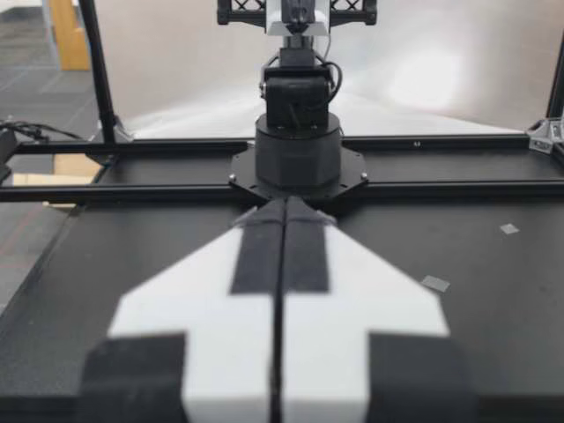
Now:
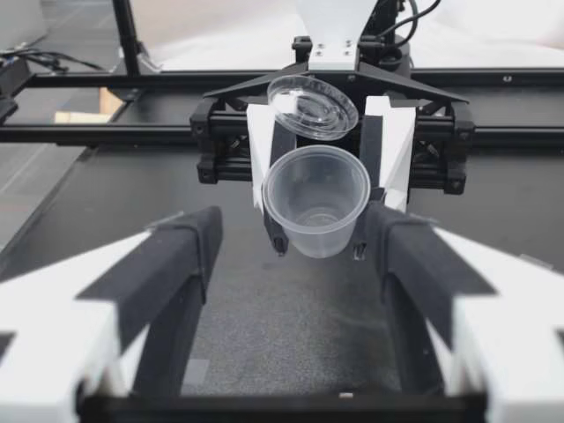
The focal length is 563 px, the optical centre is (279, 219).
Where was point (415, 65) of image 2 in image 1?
[345, 134]
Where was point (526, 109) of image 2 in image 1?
[432, 168]
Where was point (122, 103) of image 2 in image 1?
[101, 167]
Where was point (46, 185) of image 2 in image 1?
[45, 237]
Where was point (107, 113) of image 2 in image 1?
[88, 175]
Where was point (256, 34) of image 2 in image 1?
[213, 109]
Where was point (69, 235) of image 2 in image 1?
[75, 275]
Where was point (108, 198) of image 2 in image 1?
[103, 245]
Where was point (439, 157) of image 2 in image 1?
[360, 204]
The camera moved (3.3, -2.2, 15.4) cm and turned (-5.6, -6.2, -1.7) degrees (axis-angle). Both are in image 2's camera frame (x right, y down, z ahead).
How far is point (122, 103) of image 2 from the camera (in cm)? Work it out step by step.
Same point in image 1: (101, 167)
Lens distortion: small
With the camera's turn undone = (101, 167) rotated by (5.6, 6.2, 1.7) degrees = (166, 109)
Shift in x = 166 - 122 = 44 px
Pixels from centre = 166 - 279 = -113 px
Depth = (focal length * move right - pixels from centre * move ahead) / shift = (563 * 3.3 - (-113) * 15.4) / 44 = (1857.9 - (-1740.2)) / 44 = 3598.1 / 44 = 81.8 cm
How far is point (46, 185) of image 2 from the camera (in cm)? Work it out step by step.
Same point in image 1: (45, 237)
Lens distortion: small
With the camera's turn undone = (45, 237) rotated by (5.6, 6.2, 1.7) degrees = (114, 176)
Shift in x = 114 - 46 = 68 px
Pixels from centre = 114 - 279 = -165 px
Depth = (focal length * move right - pixels from centre * move ahead) / shift = (563 * 3.3 - (-165) * 15.4) / 68 = (1857.9 - (-2541)) / 68 = 4398.9 / 68 = 64.7 cm
